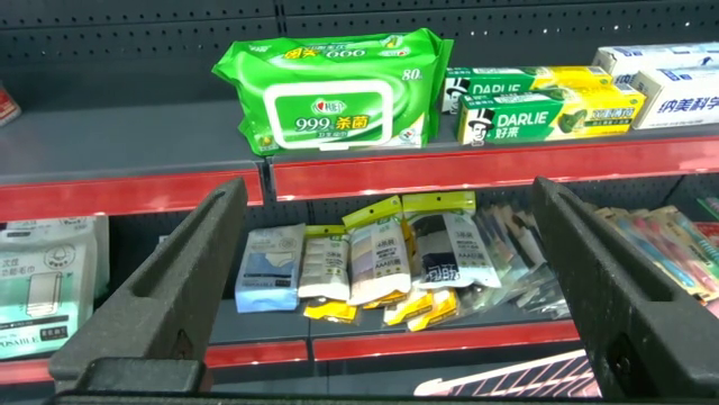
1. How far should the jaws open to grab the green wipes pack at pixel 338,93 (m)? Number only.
0.104
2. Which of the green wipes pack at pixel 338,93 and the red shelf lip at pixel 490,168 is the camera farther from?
red shelf lip
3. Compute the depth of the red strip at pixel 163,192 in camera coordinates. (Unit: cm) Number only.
38.4
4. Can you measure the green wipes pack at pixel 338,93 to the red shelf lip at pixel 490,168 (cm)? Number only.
18.7
